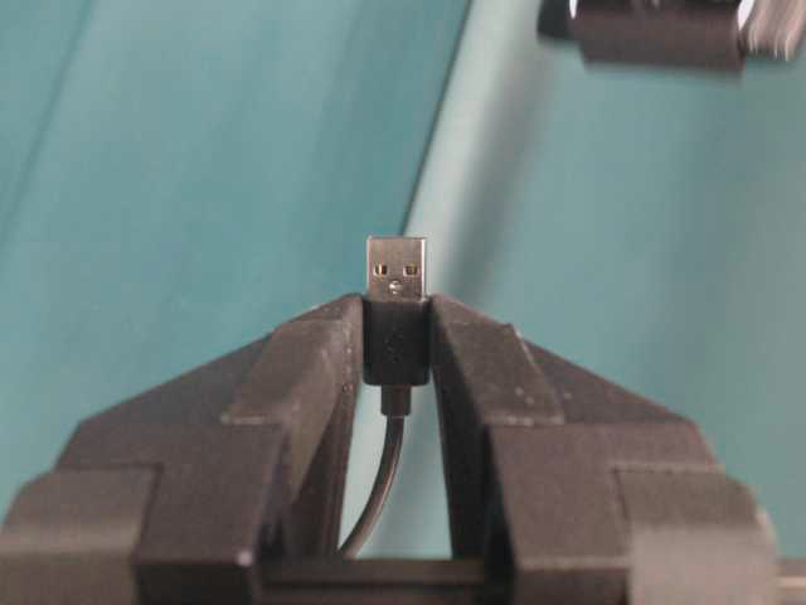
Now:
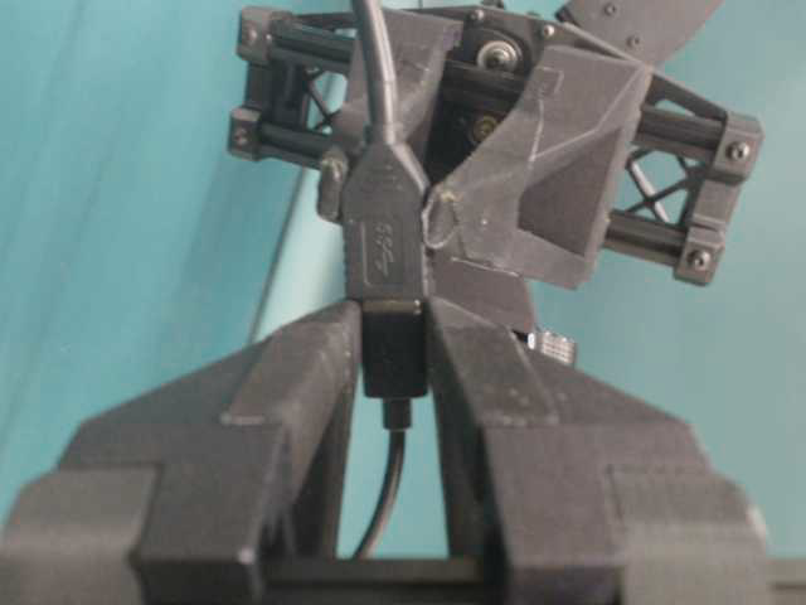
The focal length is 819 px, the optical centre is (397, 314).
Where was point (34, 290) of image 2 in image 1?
[171, 205]
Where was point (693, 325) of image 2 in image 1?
out of view
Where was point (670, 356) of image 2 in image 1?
out of view
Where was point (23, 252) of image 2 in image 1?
[160, 165]
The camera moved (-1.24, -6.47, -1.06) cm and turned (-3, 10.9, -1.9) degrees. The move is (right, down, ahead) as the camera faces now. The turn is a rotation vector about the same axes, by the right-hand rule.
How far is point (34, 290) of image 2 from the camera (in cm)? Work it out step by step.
Same point in image 1: (171, 205)
Lens distortion: small
With the camera's turn undone = (171, 205) rotated by (3, -10.9, 1.9) degrees = (-6, 140)
Shift in y = 140 - 290 = -150 px
Pixels from centre = 140 - 314 = -174 px
Depth = (focal length * move down - pixels from centre * move ahead) / shift = (819 * (-6.47) - (-174) * (-1.06)) / (-150) = (-5298.93 - 184.44) / (-150) = -5483.37 / (-150) = 36.6 cm
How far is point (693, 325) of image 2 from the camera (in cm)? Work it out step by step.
Same point in image 1: out of view, so can't triangulate
Depth: about 62.7 cm
